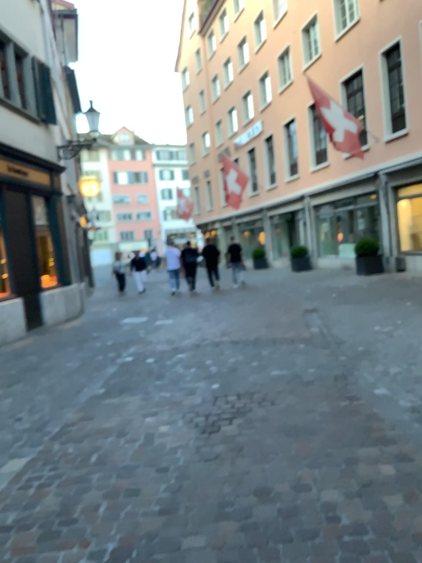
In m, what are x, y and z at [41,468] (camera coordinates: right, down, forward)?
(-1.08, 1.24, 3.04)

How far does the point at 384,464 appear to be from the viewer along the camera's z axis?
2.66 metres

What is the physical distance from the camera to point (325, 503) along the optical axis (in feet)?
7.51

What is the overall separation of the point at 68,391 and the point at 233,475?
8.51 feet

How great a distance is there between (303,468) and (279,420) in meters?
0.78

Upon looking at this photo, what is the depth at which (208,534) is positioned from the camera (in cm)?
213

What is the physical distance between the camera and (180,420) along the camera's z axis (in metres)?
3.61

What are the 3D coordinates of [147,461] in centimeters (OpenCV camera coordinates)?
(-39, 116, 294)

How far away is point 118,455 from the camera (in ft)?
10.1

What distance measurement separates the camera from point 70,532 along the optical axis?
2262 millimetres

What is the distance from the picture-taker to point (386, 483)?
2.44 metres

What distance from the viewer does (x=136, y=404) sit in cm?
409

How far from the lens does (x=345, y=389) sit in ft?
13.1

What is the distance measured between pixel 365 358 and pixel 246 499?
107 inches

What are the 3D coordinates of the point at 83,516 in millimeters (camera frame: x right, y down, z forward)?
(-637, 1214, 2383)
